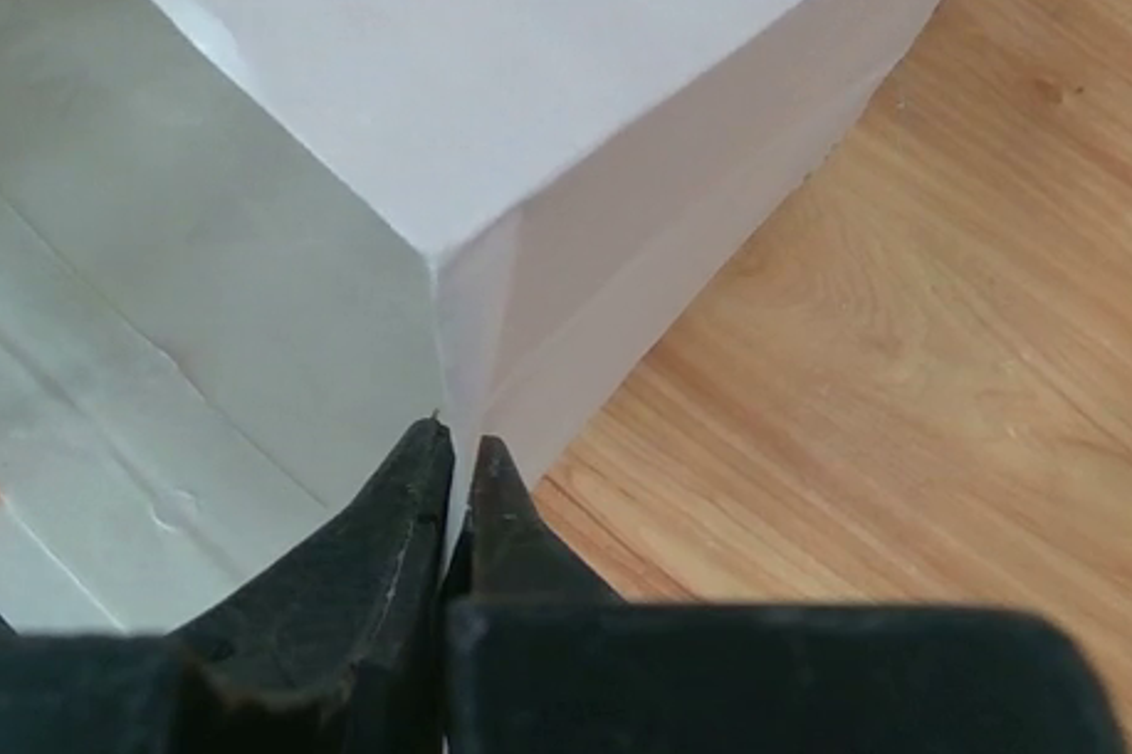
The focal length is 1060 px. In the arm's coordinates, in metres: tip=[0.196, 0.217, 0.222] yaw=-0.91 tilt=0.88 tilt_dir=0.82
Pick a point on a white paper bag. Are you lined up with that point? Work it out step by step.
White paper bag: at (265, 169)
Going straight down, the gripper lands at: (613, 364)
Error right in the image ~ -0.056 m
Error up in the image ~ 0.049 m
Image right, in the arm's axes = (cos(yaw), sin(yaw)) = (cos(-0.91), sin(-0.91)) = (0.614, -0.790)
Image up, in the arm's axes = (-sin(yaw), cos(yaw)) = (0.790, 0.614)
Move = error right * image right + error up * image up = -0.056 * (0.614, -0.790) + 0.049 * (0.790, 0.614) = (0.004, 0.074) m
Goal = tip + move = (0.196, 0.217) + (0.004, 0.074) = (0.200, 0.291) m
Distance to move = sqrt(0.004**2 + 0.074**2) = 0.074 m
Lined up (within 0.02 m)? 0.074 >= 0.02, so no
